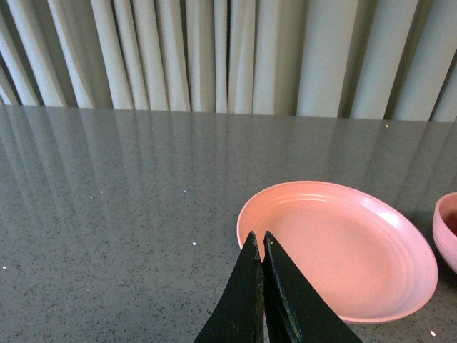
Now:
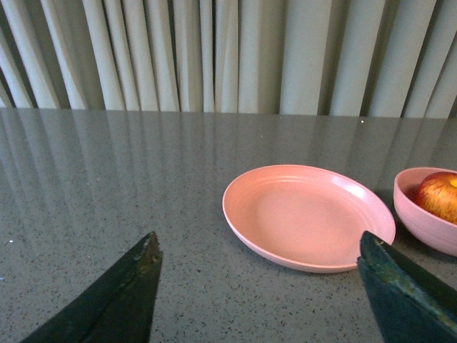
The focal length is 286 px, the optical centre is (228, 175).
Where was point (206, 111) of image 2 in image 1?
[218, 111]
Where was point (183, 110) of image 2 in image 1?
[194, 110]
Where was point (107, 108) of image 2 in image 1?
[115, 108]
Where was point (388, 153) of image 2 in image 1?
[418, 165]
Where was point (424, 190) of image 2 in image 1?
out of view
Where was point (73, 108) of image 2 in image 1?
[80, 106]
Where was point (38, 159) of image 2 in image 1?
[41, 166]
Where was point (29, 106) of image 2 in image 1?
[35, 103]
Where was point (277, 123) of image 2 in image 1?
[294, 126]
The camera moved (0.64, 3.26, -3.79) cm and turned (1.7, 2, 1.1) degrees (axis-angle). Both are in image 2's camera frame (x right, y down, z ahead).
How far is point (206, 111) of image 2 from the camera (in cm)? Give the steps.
Match in image 1: (218, 111)
Lens distortion: small
Without the rotation = (218, 111) rotated by (-1.7, -2, -1.1) degrees = (207, 120)
Shift in y = 120 - 111 = 9 px, too small to triangulate
Depth by eye ~ 73.5 cm
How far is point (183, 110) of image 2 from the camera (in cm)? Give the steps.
Match in image 1: (194, 110)
Lens distortion: small
Without the rotation = (194, 110) rotated by (-1.7, -2, -1.1) degrees = (183, 119)
Shift in y = 119 - 110 = 9 px, too small to triangulate
Depth by eye ~ 73.1 cm
